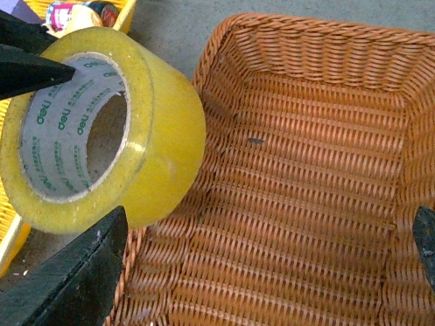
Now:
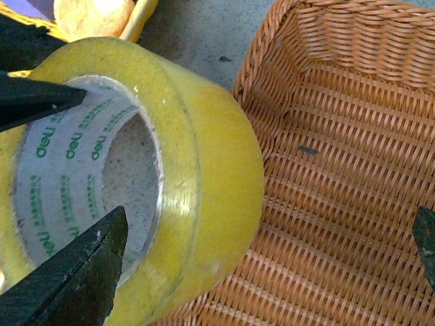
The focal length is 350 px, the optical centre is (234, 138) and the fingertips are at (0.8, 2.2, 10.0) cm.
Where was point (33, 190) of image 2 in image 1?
[34, 148]
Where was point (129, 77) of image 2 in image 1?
[105, 48]
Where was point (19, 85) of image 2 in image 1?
[31, 57]
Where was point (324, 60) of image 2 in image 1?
[262, 71]
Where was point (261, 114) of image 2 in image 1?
[213, 113]
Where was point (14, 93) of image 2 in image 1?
[28, 61]
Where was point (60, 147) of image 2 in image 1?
[54, 118]
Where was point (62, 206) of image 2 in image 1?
[56, 163]
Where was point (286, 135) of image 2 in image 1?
[237, 131]
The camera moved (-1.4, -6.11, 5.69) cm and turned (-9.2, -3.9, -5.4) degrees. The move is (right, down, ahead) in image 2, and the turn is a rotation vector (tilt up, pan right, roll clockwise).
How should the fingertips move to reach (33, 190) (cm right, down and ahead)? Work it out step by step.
Match in image 1: (34, 148)
Lens distortion: small
With the camera's turn undone = (34, 148) rotated by (9.2, 3.9, 5.4) degrees = (65, 75)
Parallax in y = 75 - 190 = -115 px
Pixels from centre = 75 - 138 = -63 px
Depth = (focal length * move down - pixels from centre * move ahead) / parallax = (350 * (-6.11) - (-63) * 5.69) / (-115) = (-2138.5 - (-358.47)) / (-115) = -1780.03 / (-115) = 15.5 cm
Right of the camera = (x - centre x) * depth / focal length = (33 - 234) * 15.5 / 350 = -8.9 cm
Down from the camera = (y - centre y) * depth / focal length = (190 - 138) * 15.5 / 350 = 2.3 cm
Offset = (right, down, depth) - fingertips = (-8.9, 2.3, 15.5) - (0.8, 2.2, 10.0) = (-9.7, 0.1, 5.5) cm
Would the fingertips close on that exact spot? no
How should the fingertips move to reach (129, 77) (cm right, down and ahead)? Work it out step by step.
Match in image 1: (105, 48)
Lens distortion: small
With the camera's turn undone = (105, 48) rotated by (9.2, 3.9, 5.4) degrees = (137, -24)
Parallax in y = -24 - 77 = -101 px
Pixels from centre = -24 - 138 = -162 px
Depth = (focal length * move down - pixels from centre * move ahead) / parallax = (350 * (-6.11) - (-162) * 5.69) / (-101) = (-2138.5 - (-921.78)) / (-101) = -1216.72 / (-101) = 12.0 cm
Right of the camera = (x - centre x) * depth / focal length = (129 - 234) * 12.0 / 350 = -3.6 cm
Down from the camera = (y - centre y) * depth / focal length = (77 - 138) * 12.0 / 350 = -2.1 cm
Offset = (right, down, depth) - fingertips = (-3.6, -2.1, 12.0) - (0.8, 2.2, 10.0) = (-4.4, -4.3, 2.0) cm
Would the fingertips close on that exact spot? no
